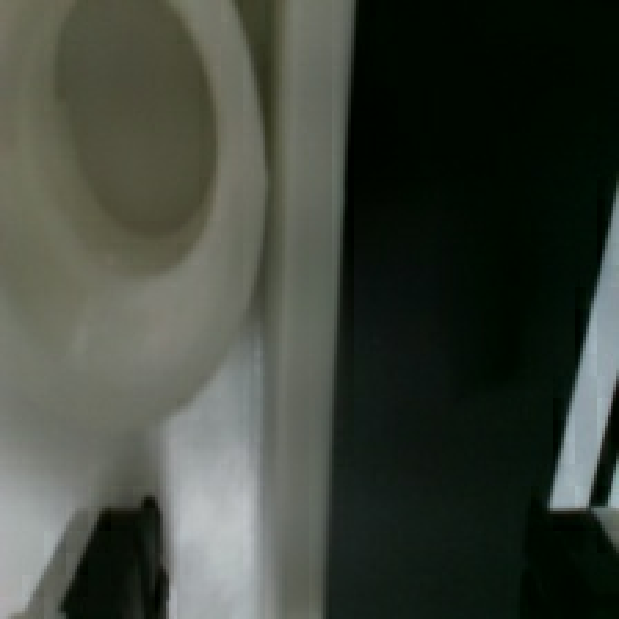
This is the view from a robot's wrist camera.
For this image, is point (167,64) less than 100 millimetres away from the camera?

yes

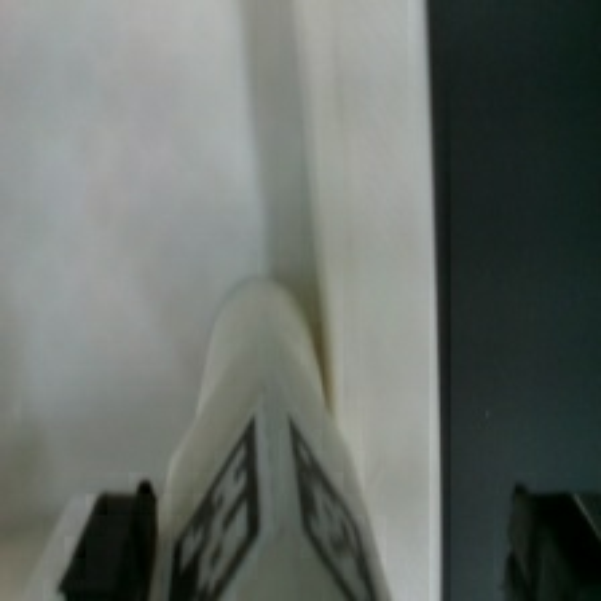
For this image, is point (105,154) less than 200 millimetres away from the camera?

yes

